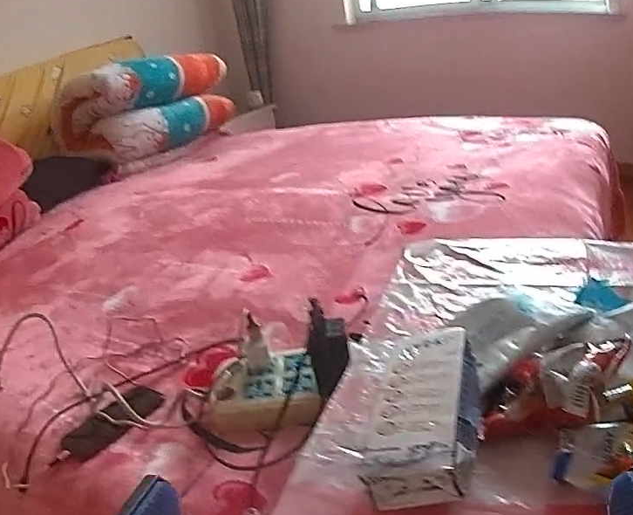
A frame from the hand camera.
> How far is the pink-covered bed at x=228, y=211 from me, looking through this camera? Round it.
123 cm
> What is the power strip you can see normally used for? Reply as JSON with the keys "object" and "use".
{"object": "power strip", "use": "supplying electricity to several plugged-in devices at once"}
> Using depth, how far is pixel x=400, y=420 from the pink-covered bed at x=228, y=211? Round it.
98 cm
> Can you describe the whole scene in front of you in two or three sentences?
I'm looking across a bed with a pink, heart-patterned cover, with a folded white, teal and orange quilt near the yellowish headboard. Closer to me are a power strip with plugs in it, tangled cables, a printed white box and an assortment of packages beside shiny clear plastic. Behind the bed are a pinkish wall, part of a window and a curtain.
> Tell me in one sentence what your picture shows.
It shows a bed with a pink cover in a bedroom, with a power strip, cables, a printed box and some shiny packages on or near it.
